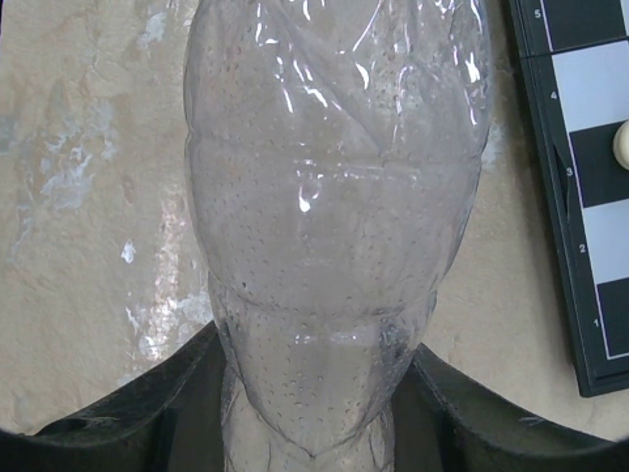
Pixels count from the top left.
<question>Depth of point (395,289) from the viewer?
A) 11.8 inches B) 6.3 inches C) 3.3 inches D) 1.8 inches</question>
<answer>C</answer>
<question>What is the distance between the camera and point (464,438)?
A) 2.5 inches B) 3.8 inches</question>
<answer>A</answer>
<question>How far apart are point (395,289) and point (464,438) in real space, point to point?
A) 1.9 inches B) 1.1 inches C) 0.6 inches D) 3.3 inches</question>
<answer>B</answer>
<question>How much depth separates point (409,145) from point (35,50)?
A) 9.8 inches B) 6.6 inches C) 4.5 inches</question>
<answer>B</answer>
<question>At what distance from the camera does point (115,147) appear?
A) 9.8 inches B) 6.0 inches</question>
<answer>A</answer>
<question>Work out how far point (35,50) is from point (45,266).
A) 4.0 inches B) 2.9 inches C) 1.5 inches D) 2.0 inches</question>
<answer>A</answer>
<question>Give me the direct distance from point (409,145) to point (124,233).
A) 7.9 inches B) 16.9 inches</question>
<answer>A</answer>
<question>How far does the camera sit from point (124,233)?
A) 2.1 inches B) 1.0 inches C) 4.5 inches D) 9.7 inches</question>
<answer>D</answer>
